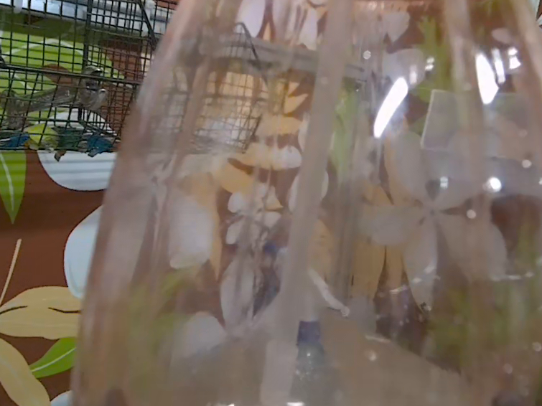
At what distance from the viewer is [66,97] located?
340mm

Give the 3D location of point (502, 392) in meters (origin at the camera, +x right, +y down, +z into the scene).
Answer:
(0.026, 0.019, 0.054)

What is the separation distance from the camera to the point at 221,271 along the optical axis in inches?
2.29

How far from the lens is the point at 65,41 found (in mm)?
467

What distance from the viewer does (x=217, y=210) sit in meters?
0.059

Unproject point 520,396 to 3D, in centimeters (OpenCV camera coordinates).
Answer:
(2.8, 2.0, 5.4)

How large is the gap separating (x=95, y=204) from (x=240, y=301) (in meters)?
0.515

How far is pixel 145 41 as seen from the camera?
507mm

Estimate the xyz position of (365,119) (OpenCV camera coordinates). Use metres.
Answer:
(0.011, -0.010, 0.057)

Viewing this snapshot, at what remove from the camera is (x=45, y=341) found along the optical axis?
0.541 m

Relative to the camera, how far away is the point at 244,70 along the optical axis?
0.060m

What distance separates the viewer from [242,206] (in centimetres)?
5.8

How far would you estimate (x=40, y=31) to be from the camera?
44.8 centimetres
